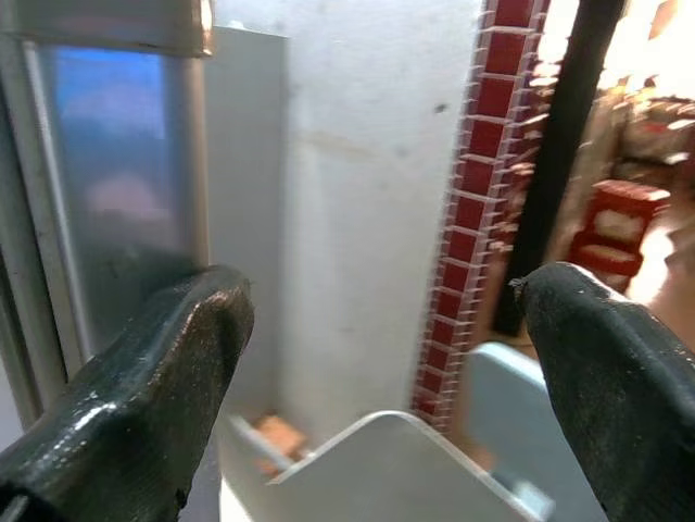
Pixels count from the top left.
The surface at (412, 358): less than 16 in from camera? no
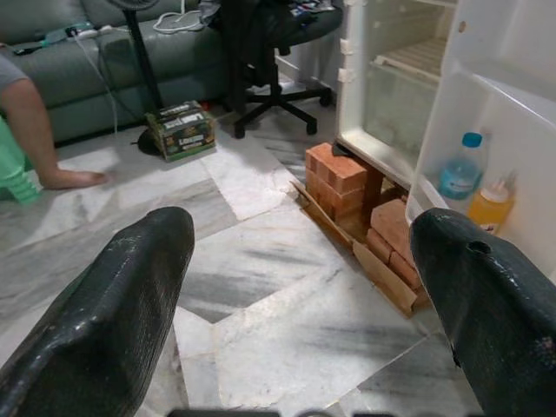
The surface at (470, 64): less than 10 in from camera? no
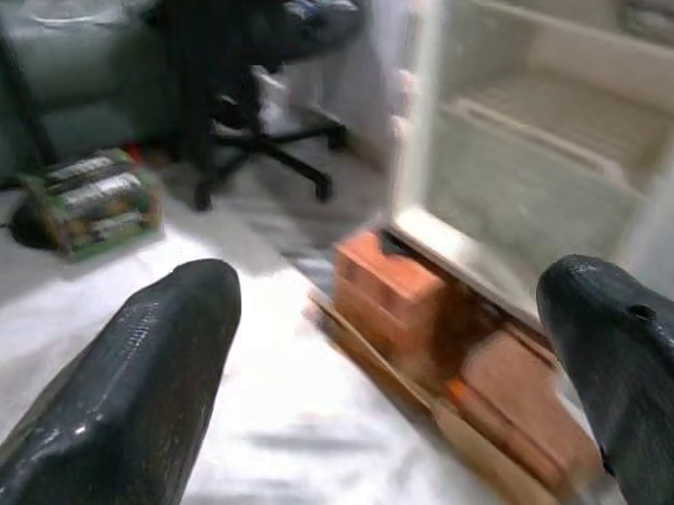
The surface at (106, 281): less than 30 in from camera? no
